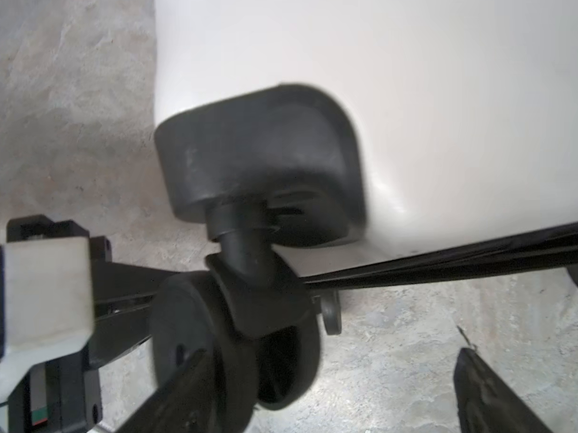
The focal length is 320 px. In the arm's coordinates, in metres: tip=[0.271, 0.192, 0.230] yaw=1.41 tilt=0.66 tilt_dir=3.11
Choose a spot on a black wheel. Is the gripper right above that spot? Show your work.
Black wheel: at (331, 312)
Spot straight below the gripper: (328, 347)
Gap right in the image ~ -0.015 m
Gap up in the image ~ -0.022 m (as if seen from straight overhead; perspective puts the point's pixel above the landing spot)
Image right, in the arm's axes = (cos(yaw), sin(yaw)) = (cos(1.41), sin(1.41)) = (0.160, 0.987)
Image up, in the arm's axes = (-sin(yaw), cos(yaw)) = (-0.987, 0.160)
Move = gap right * image right + gap up * image up = -0.015 * (0.160, 0.987) + (-0.022) * (-0.987, 0.160) = (0.019, -0.018) m
Target = tip + move = (0.271, 0.192) + (0.019, -0.018) = (0.290, 0.174) m
Length of the move = sqrt(0.019**2 + (-0.018)**2) = 0.026 m
Lined up (within 0.02 m)? 0.026 >= 0.02, so no
